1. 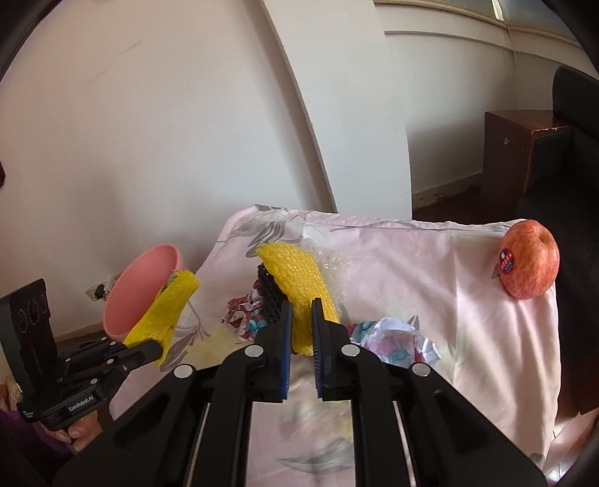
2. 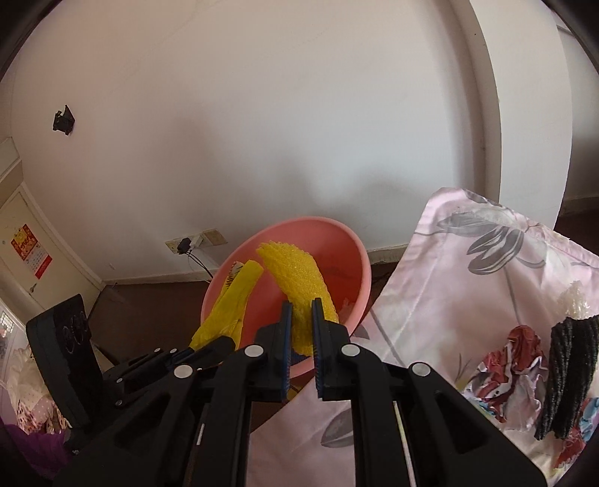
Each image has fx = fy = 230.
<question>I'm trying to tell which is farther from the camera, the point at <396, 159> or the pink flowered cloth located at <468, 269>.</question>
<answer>point at <396, 159></answer>
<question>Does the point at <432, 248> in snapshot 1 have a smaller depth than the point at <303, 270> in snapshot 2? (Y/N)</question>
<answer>N.</answer>
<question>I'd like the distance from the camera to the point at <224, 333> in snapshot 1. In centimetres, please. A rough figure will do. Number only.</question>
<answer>26</answer>
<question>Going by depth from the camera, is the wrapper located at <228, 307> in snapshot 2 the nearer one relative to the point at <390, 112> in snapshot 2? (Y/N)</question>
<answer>Y.</answer>
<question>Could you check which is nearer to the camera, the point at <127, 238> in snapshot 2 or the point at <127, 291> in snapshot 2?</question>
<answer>point at <127, 238> in snapshot 2</answer>
